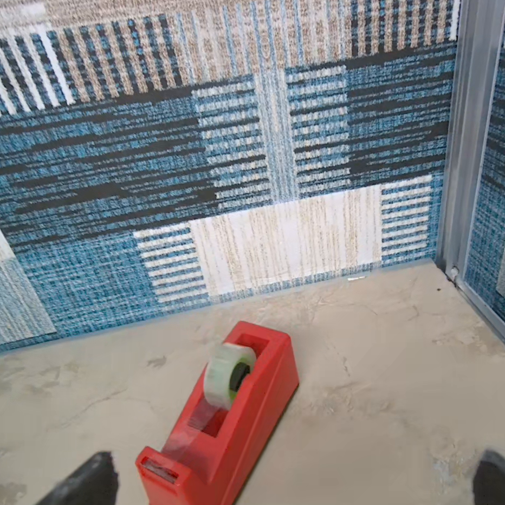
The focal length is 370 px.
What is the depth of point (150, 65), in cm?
37.6
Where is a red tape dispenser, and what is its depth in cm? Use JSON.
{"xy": [195, 474], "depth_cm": 24.9}
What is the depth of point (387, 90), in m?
0.427
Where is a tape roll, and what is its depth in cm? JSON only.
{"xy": [231, 362], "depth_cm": 30.0}
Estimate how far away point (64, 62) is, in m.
0.363
